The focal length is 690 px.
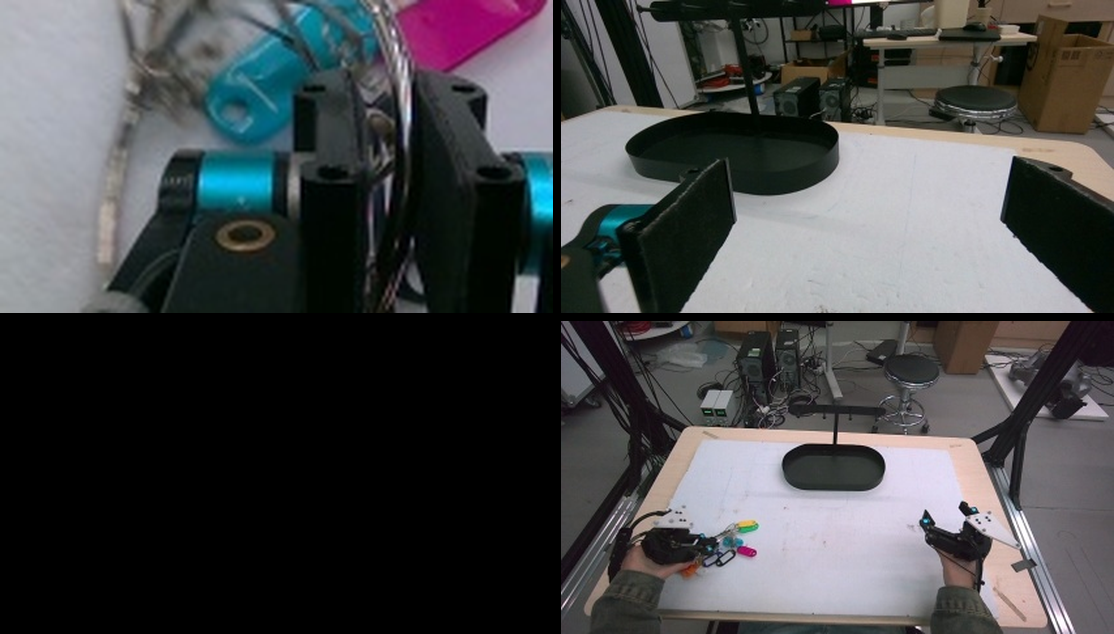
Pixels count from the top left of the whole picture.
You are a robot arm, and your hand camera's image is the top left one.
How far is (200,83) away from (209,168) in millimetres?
78

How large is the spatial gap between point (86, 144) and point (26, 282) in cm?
3.3

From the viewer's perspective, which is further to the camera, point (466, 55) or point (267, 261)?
point (466, 55)

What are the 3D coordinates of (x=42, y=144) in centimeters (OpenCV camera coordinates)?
(-5.4, -0.3, 16.4)

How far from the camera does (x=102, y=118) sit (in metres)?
0.165

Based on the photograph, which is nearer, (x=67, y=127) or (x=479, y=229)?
(x=479, y=229)

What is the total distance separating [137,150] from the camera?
16.3cm

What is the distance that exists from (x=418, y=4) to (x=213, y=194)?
10.0 cm

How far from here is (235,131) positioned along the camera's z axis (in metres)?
0.159

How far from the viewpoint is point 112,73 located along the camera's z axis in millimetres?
168

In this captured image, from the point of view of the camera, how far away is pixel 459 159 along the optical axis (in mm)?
83

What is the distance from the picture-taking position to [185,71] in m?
0.165

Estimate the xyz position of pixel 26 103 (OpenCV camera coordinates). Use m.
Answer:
(-0.059, -0.013, 0.167)

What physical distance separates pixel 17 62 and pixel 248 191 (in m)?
0.105

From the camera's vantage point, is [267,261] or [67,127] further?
[67,127]

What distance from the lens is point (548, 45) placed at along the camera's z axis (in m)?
0.168

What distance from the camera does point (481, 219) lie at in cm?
7.8
